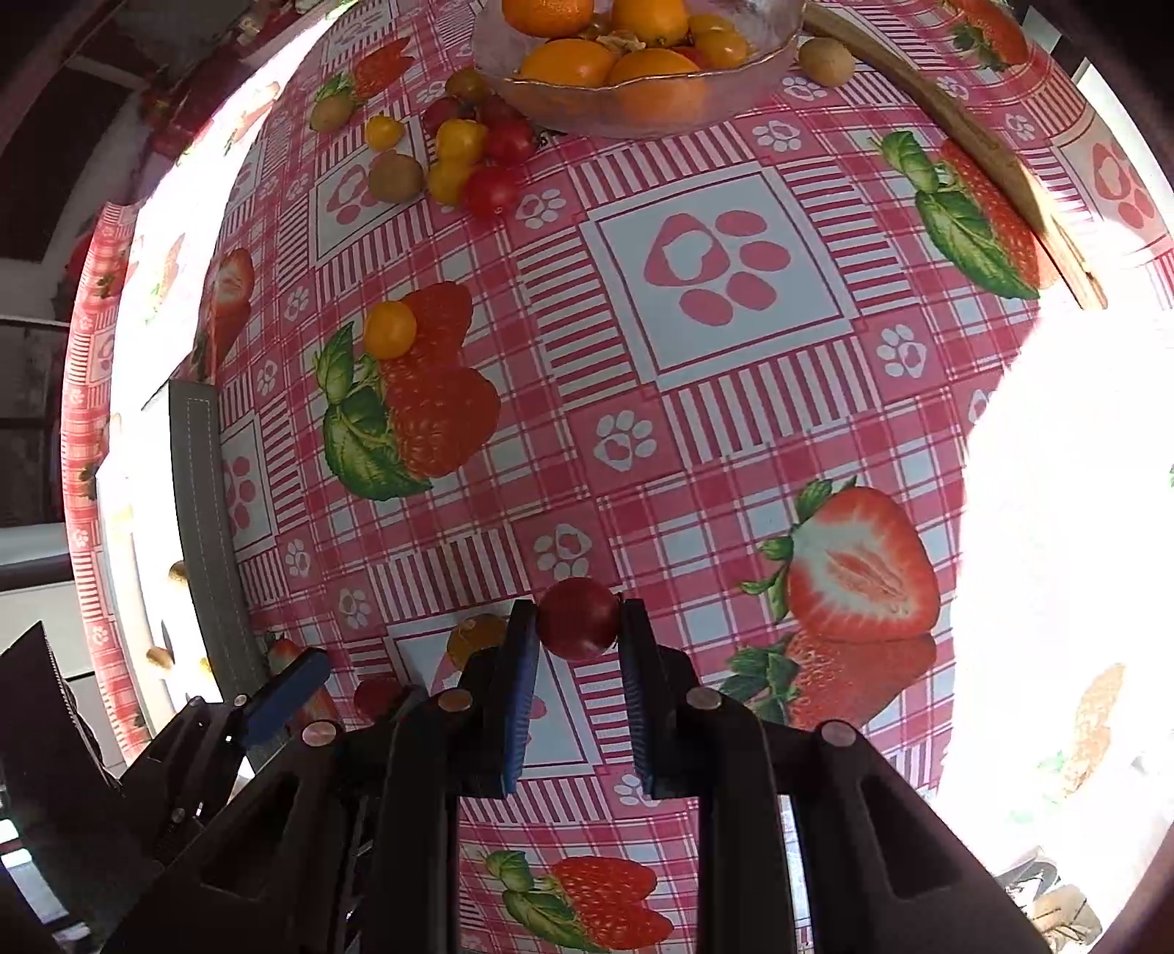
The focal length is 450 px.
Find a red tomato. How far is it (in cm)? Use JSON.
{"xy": [577, 610], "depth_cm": 11.3}
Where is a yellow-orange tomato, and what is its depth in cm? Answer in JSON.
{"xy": [389, 332], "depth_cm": 14.4}
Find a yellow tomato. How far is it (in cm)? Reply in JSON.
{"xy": [458, 137], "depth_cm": 13.1}
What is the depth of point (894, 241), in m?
0.108
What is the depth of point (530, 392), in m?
0.145
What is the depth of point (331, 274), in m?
0.170
